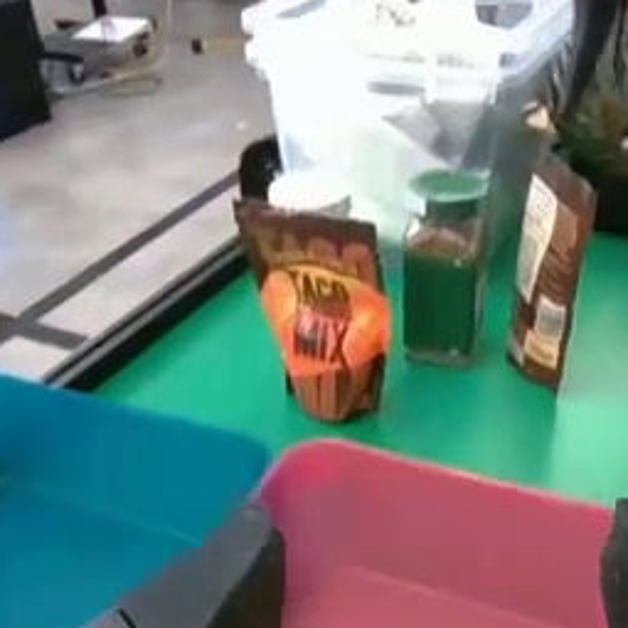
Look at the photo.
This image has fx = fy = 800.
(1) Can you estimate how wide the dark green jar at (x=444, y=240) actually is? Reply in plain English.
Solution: From the image, the width of the dark green jar at (x=444, y=240) is estimated at 4.5 centimeters.
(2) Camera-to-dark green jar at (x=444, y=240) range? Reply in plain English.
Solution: The range from the camera to the dark green jar at (x=444, y=240) is 43.6 centimeters.
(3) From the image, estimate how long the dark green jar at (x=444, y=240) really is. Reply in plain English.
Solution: At its longest, the dark green jar at (x=444, y=240) measures roughly 11.1 centimeters.
